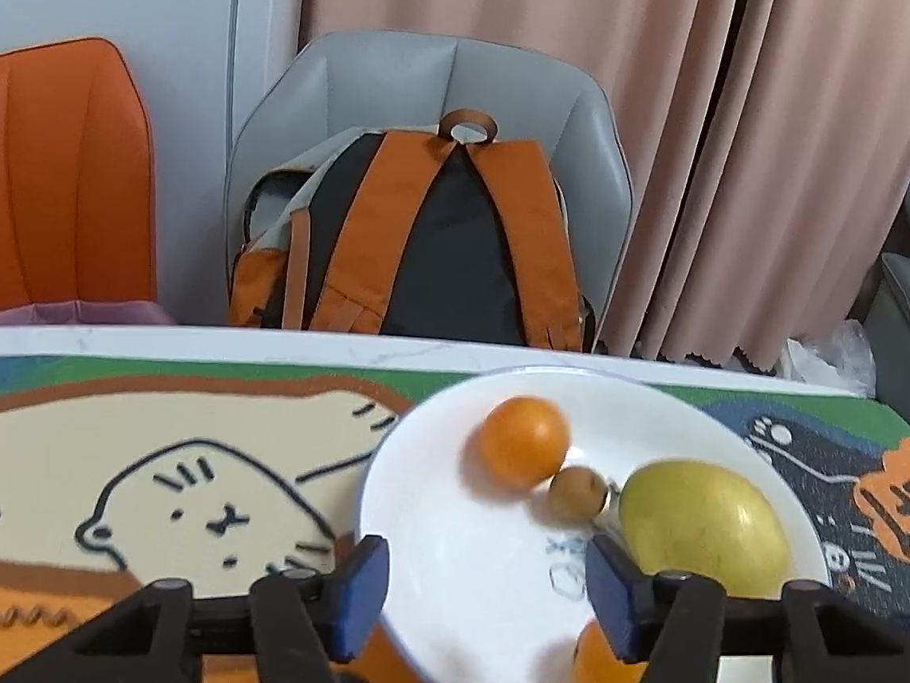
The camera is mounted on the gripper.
In the camera's frame, moving the small brown fruit at pixel column 577, row 492 to where the white plate at pixel column 431, row 513 is takes 65 mm to the left, 7 mm down and 16 mm back.
Moving the white plate at pixel column 431, row 513 over to the yellow pear at pixel column 706, row 528 requires a horizontal shift in the frame to the right.
Pushing the orange-black backpack at pixel column 416, row 241 to the small brown fruit at pixel column 577, row 492 moves it, in depth from the camera, closer
To reach the orange chair at pixel column 9, row 186, the yellow pear at pixel column 706, row 528 would have to move horizontally in the image, toward the left.
With the orange-black backpack at pixel column 416, row 241 as the reference, the orange chair at pixel column 9, row 186 lies to the left in the picture.
